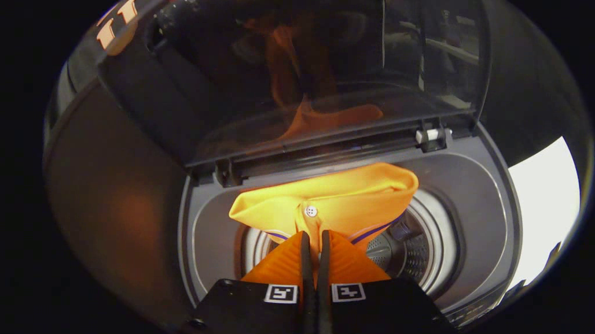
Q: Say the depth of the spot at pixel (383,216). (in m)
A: 0.137 m
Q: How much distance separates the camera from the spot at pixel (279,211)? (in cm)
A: 16.3 cm
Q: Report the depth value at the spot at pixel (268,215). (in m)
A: 0.165 m
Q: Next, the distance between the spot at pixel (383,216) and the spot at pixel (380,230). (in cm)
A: 1.5 cm
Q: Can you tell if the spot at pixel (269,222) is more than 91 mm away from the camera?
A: Yes
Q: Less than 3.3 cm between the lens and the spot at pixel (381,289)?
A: No
